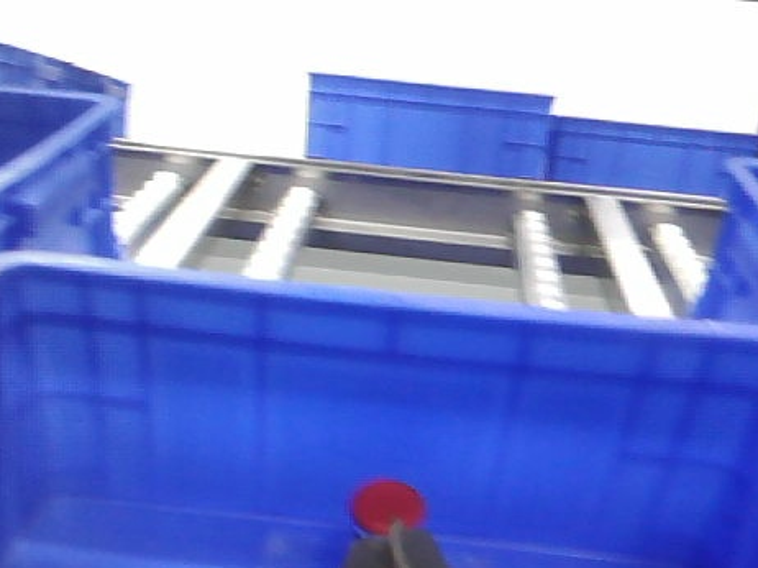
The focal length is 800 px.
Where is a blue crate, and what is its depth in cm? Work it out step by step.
Location: (374, 122)
Endpoints: (308, 115), (545, 138)
Size in pixels = √((545 - 308)² + (138 - 115)²) = 238 px
Physical size ≈ 34.2 cm
Distance from the camera = focal length × physical size / size in pixels = 800 × 34.2 / 238 = 115.0 cm
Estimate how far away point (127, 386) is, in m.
0.43
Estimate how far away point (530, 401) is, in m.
0.41
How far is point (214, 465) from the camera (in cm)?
45.6
